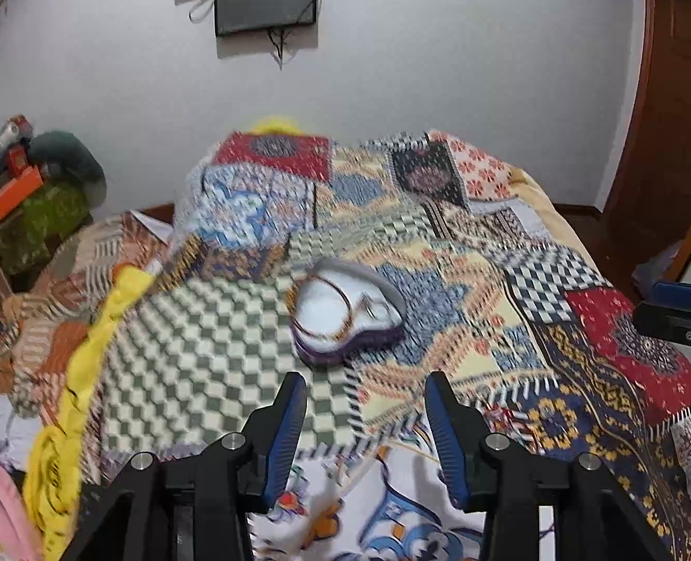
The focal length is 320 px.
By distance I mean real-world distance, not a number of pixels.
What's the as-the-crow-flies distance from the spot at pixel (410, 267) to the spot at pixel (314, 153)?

44.6 cm

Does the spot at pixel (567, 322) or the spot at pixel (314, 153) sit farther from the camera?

the spot at pixel (314, 153)

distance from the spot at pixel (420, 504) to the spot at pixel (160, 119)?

158.5 cm

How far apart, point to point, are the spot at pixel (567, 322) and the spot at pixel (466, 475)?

30.2 cm

